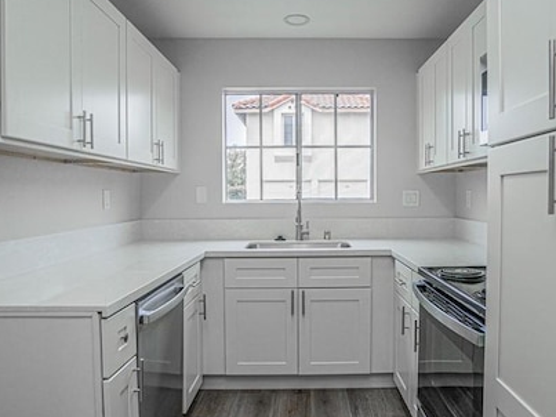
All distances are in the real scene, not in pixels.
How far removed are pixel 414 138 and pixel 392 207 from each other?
0.56 m

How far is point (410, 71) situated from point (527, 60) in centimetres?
245

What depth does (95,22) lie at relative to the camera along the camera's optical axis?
184 cm

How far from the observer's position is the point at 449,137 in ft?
8.09

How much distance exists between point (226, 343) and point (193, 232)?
945 mm

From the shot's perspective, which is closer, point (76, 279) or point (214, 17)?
point (76, 279)

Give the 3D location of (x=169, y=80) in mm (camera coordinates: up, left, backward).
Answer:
(908, 774, -2918)

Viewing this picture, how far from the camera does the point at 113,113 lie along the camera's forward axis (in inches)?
80.1

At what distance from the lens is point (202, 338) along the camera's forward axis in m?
2.62

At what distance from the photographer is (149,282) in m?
1.72

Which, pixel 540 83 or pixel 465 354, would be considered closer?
pixel 540 83

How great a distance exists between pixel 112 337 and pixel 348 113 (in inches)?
99.5

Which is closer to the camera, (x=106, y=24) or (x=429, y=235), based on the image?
(x=106, y=24)

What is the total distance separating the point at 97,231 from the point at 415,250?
6.37 feet

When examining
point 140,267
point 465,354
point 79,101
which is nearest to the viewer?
point 465,354

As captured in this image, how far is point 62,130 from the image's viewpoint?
1581 mm

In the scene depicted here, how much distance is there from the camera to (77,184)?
2.32 m

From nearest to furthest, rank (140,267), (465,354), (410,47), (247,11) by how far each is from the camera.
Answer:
(465,354) → (140,267) → (247,11) → (410,47)

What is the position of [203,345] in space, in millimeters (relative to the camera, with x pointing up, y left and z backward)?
(-846, 464, -2647)

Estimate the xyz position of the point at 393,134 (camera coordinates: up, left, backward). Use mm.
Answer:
(577, -897, -3248)

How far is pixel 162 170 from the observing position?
292cm

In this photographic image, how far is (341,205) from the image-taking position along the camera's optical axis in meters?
3.26

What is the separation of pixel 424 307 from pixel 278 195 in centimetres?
176
